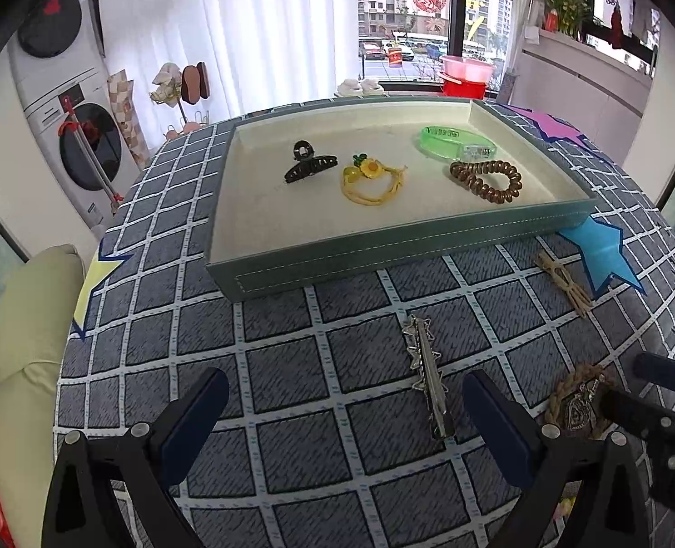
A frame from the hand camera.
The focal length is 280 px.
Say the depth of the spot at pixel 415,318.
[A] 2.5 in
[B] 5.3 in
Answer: [B]
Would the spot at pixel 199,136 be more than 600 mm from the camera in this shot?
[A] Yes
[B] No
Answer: [B]
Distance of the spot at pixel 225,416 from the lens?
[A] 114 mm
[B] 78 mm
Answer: [A]
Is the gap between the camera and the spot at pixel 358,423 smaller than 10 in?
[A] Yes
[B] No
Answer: [A]
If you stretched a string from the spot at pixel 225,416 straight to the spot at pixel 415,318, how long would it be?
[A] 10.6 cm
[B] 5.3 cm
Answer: [A]
